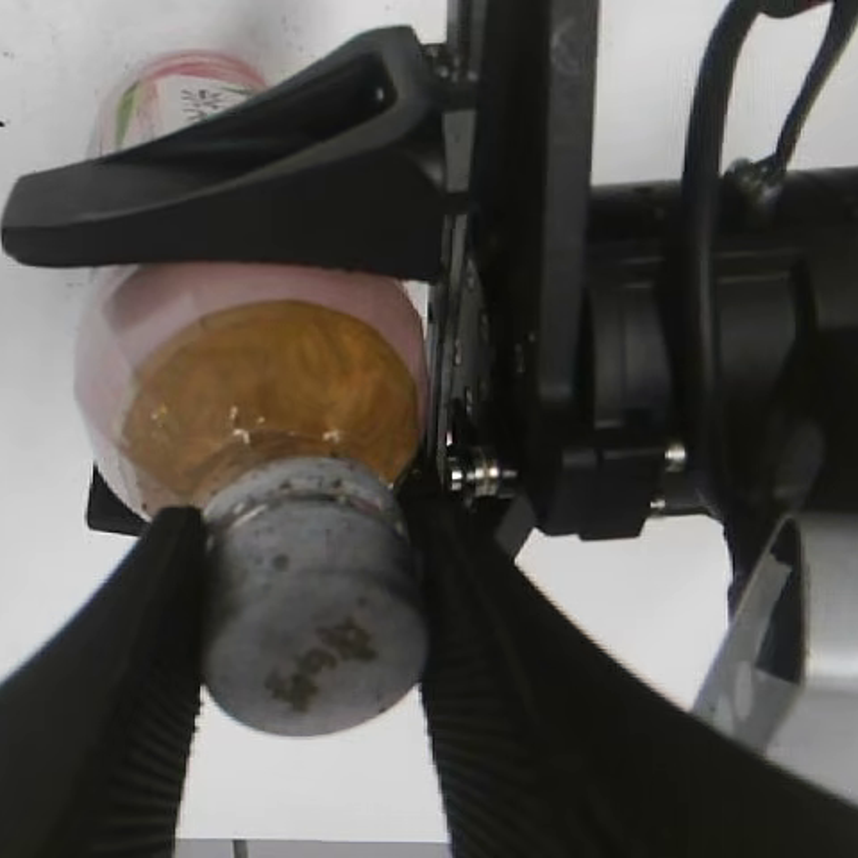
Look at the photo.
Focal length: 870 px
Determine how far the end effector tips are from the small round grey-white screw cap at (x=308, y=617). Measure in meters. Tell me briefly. Roughly 0.019m.
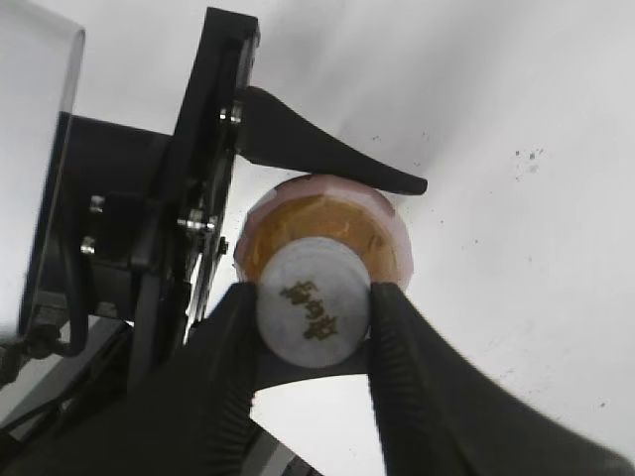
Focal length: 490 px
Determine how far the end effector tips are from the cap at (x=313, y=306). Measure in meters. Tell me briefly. Roughly 0.020m.
